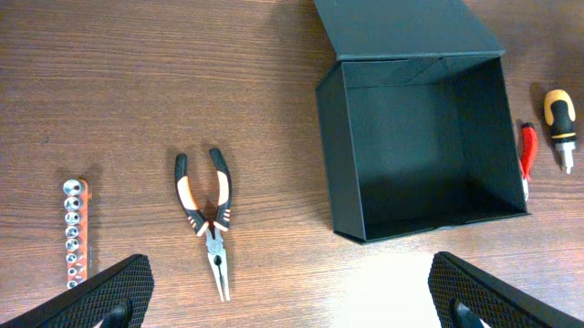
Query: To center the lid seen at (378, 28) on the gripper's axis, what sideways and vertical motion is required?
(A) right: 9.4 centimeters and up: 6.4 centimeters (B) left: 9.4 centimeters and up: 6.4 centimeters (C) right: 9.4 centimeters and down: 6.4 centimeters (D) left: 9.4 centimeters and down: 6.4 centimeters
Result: (A) right: 9.4 centimeters and up: 6.4 centimeters
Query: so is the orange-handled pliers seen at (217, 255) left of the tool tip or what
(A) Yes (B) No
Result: (A) Yes
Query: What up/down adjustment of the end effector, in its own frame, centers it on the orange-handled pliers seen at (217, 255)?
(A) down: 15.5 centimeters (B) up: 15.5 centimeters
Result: (A) down: 15.5 centimeters
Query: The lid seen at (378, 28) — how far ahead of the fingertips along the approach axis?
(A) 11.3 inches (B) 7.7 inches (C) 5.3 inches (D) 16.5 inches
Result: (A) 11.3 inches
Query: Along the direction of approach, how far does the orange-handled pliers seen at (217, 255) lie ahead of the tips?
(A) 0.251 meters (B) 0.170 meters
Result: (B) 0.170 meters
